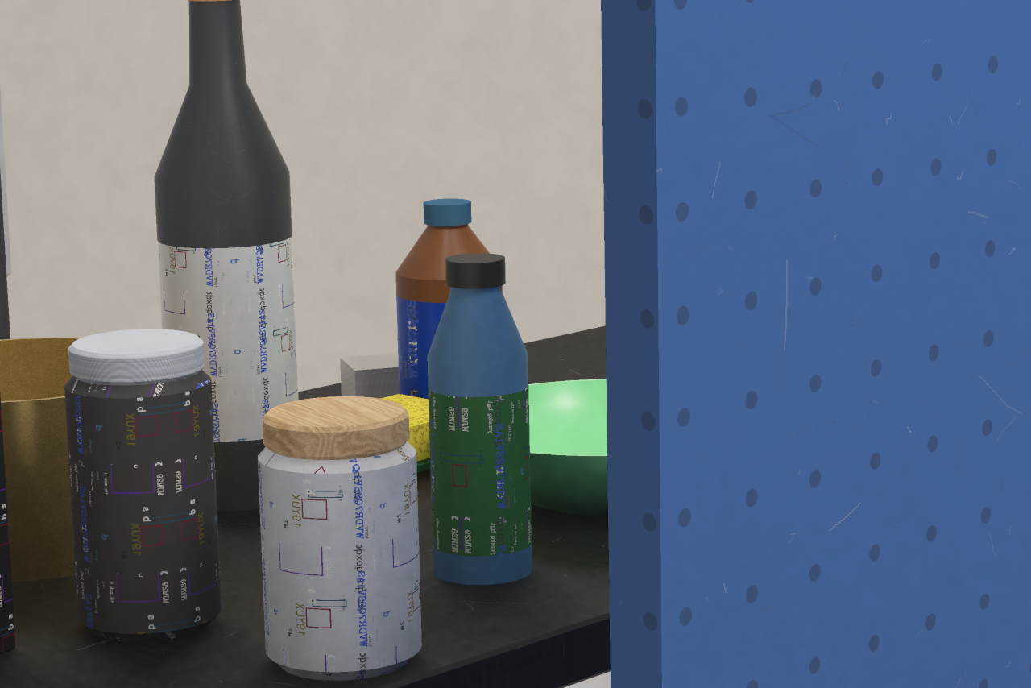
- the bottle seen at [479, 430] depth estimate (centimetres): 129.0
- real distance the jar seen at [339, 537] to the spot at [918, 291] (centimetres): 42.1
- nearest pick (the jar seen at [339, 537], the spot at [300, 254]): jar seen at [339, 537]
- real distance the spot at [333, 425] to the bottle seen at [479, 430] (centimetres): 16.0
- the spot at [184, 285] z-depth (centimetres): 143.8
- depth of the spot at [399, 628] (centimetres): 116.6
- distance from camera to the spot at [264, 475] (centimetres): 115.9
